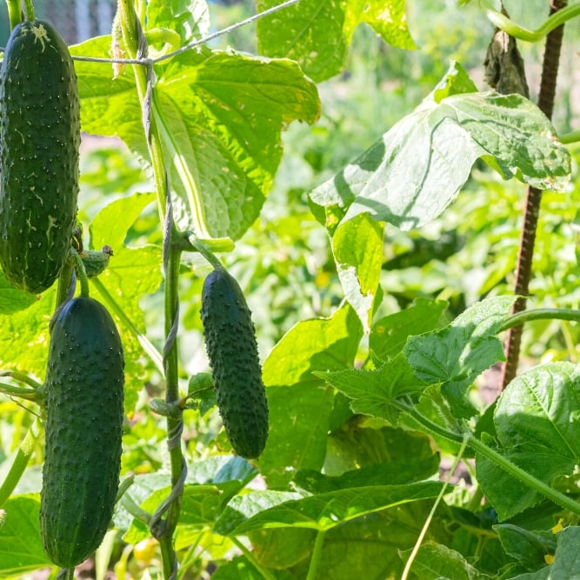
From end to end, how long is the dark green cucumber at x=36, y=156? -> 12.1 cm
Could you tell me the width of the dark green cucumber at x=36, y=156? -> 3.5 cm
How far into the scene is the dark green cucumber at x=36, y=156, counting from the camera? -> 69.0 cm
